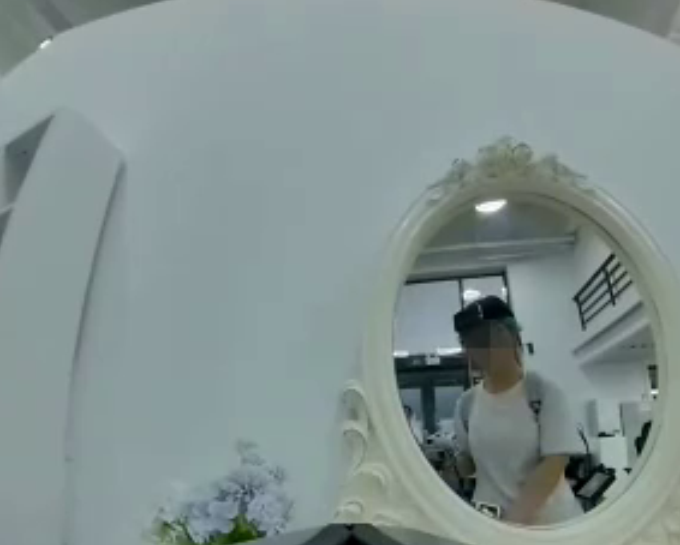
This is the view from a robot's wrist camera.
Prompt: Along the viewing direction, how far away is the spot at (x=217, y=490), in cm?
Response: 36.7 centimeters.

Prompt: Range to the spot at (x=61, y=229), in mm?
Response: 785 millimeters.

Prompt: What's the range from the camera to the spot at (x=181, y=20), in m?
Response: 1.382 meters.

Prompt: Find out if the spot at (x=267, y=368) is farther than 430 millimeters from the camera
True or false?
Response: True.

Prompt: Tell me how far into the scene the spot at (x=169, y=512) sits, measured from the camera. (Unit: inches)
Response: 13.9 inches.

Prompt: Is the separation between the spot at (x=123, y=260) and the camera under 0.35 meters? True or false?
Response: False.

